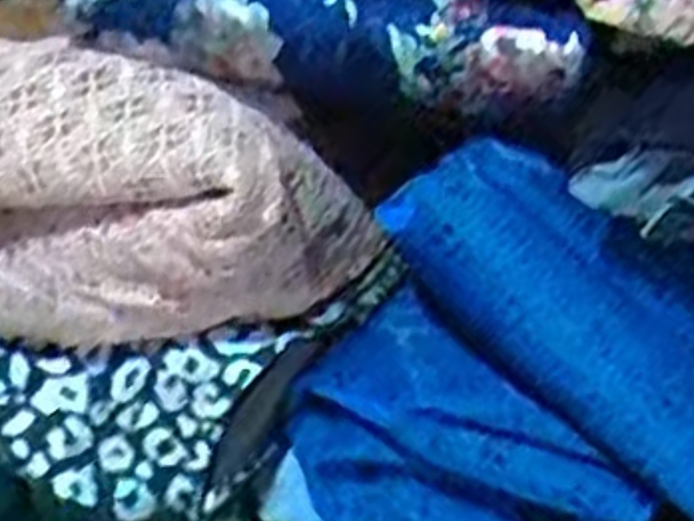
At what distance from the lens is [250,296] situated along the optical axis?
2.413 feet

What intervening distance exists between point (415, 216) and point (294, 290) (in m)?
0.150

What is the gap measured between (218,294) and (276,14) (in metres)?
0.165

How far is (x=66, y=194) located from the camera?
69.5cm

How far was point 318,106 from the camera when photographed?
2.406 feet

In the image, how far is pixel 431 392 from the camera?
0.695m

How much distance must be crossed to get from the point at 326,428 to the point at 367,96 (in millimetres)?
203

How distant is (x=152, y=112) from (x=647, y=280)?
0.278 meters

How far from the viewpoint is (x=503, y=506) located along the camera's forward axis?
0.705 meters

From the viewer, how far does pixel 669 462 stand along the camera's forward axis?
0.620 meters

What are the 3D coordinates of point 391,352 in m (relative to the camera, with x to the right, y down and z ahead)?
(0.026, 0.055, 0.754)

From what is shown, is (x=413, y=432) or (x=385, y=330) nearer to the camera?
(x=413, y=432)

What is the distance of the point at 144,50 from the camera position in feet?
2.340

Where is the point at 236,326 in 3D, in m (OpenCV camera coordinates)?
(-0.070, 0.042, 0.789)

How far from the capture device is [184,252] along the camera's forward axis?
707 millimetres

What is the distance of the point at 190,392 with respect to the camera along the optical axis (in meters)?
0.773

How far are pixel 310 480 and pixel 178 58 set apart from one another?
0.264 meters

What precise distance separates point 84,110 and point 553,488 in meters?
0.328

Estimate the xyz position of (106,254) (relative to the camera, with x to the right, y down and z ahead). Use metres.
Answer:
(-0.142, -0.003, 0.729)
